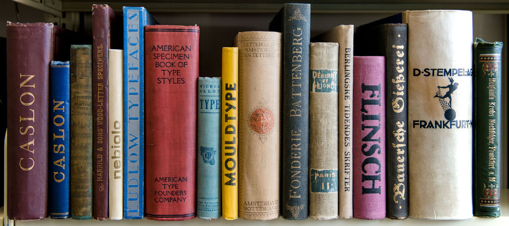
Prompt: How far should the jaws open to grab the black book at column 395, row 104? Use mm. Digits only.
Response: 26

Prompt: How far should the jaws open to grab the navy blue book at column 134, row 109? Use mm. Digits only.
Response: 25

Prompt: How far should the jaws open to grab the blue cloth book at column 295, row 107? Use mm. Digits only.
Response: 35

